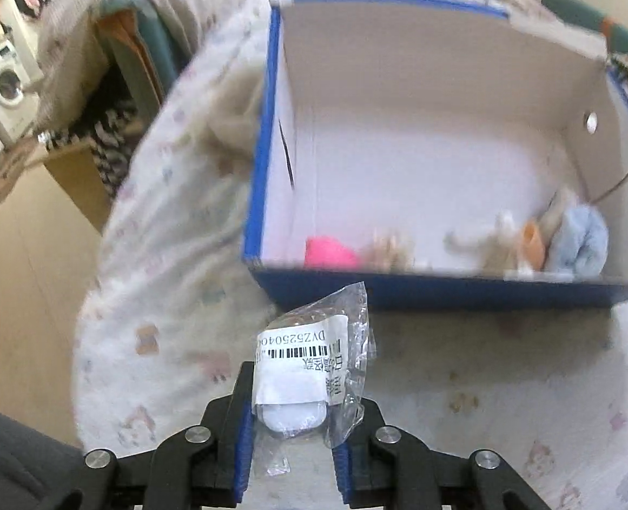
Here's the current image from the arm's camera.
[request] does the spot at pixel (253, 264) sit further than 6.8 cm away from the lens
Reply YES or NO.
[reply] YES.
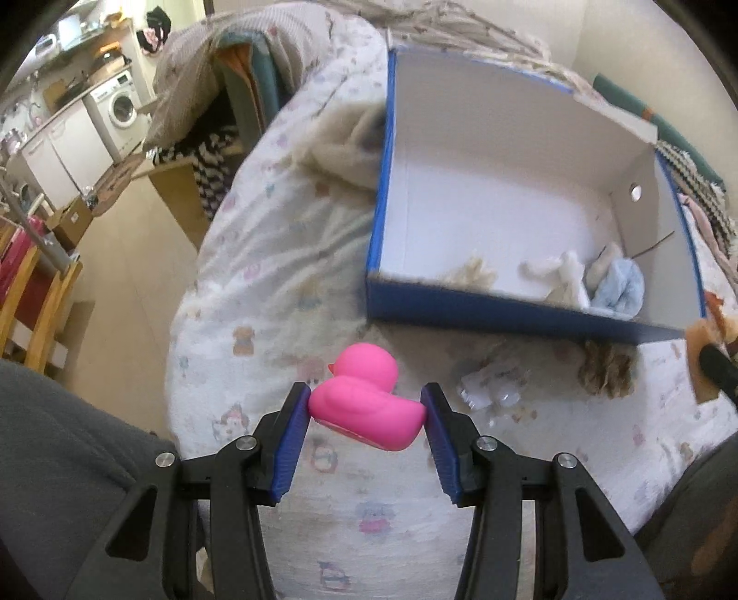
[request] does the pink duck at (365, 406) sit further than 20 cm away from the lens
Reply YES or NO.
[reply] NO.
